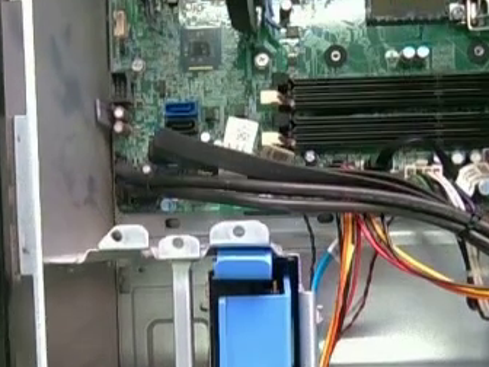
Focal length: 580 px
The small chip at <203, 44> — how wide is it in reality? 21 mm
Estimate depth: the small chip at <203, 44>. 305 mm
